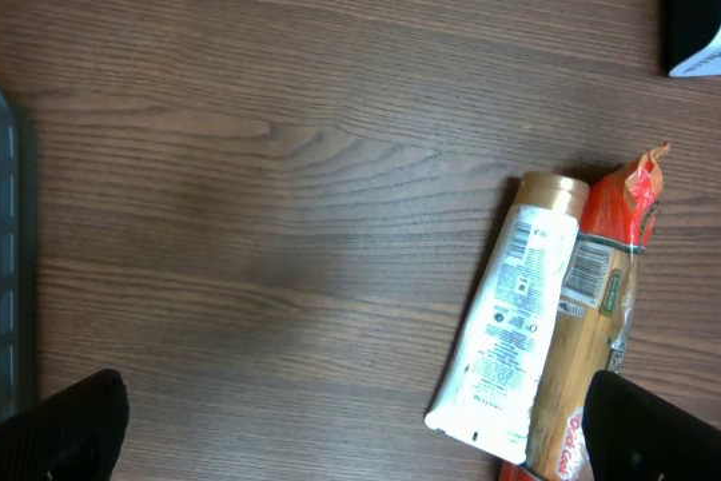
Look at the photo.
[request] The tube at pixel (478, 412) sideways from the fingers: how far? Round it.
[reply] 10 cm to the right
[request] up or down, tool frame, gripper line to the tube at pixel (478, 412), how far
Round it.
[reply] 19 cm down
